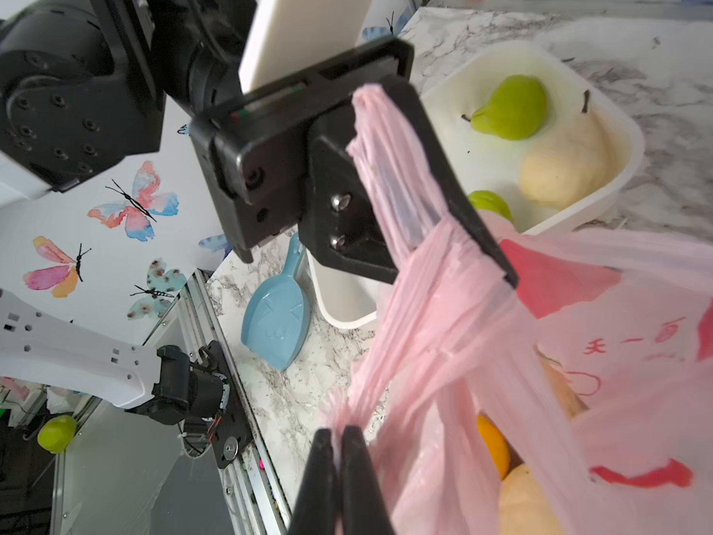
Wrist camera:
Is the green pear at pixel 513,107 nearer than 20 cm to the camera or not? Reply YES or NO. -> NO.
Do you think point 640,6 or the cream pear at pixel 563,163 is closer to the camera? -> The cream pear at pixel 563,163.
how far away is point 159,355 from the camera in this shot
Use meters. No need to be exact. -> 0.41 m.
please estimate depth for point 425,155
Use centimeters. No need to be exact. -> 9 cm.
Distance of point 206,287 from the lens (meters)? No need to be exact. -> 0.68 m.
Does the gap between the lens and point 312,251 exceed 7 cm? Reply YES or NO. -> YES.
